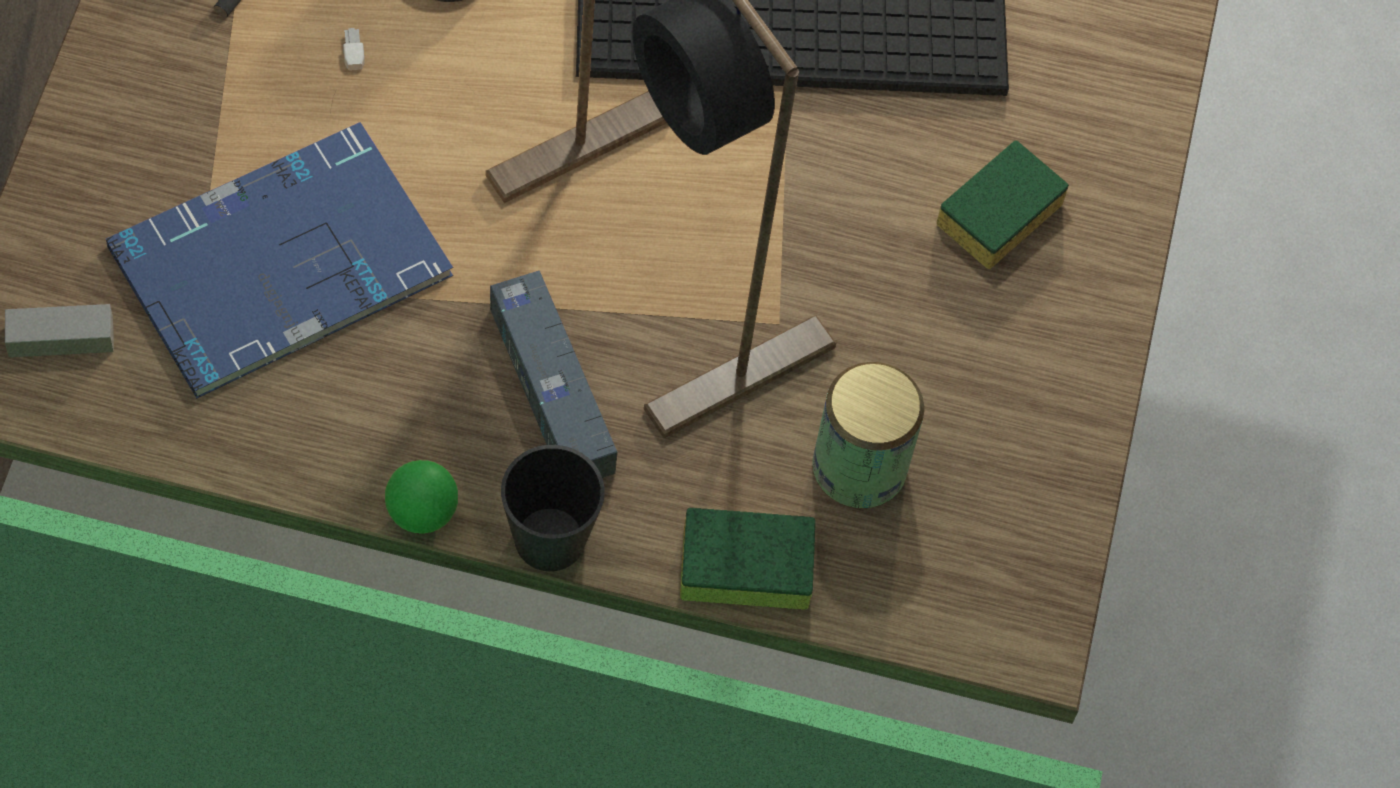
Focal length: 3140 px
<question>camera to the can at <867, 434> distance pls
A: 233 cm
B: 167 cm</question>
<answer>A</answer>
<question>Guess how far the box at <550, 369> is from the lens.
A: 134 cm
B: 437 cm
C: 789 cm
D: 242 cm</question>
<answer>D</answer>
<question>Compute the depth of the spot at <613, 123> in camera coordinates.
A: 592 cm
B: 256 cm
C: 389 cm</question>
<answer>B</answer>
<question>Estimate the camera's range to the block at <59, 330>.
A: 242 cm
B: 55 cm
C: 26 cm
D: 116 cm</question>
<answer>A</answer>
<question>Given 120 cm, is the spot at <198, 477> nearer the camera than that?
A: Yes
B: No</question>
<answer>B</answer>
<question>For this image, is the camera closer to the spot at <528, 594> or not, when compared with the spot at <208, 227>?
A: Yes
B: No</question>
<answer>B</answer>
<question>what is distance of the spot at <515, 568> to the camera
A: 238 cm
B: 162 cm</question>
<answer>A</answer>
<question>Taking depth into account, what's the distance between the can at <867, 434> and the block at <59, 330>?
A: 63 cm
B: 17 cm
C: 33 cm</question>
<answer>A</answer>
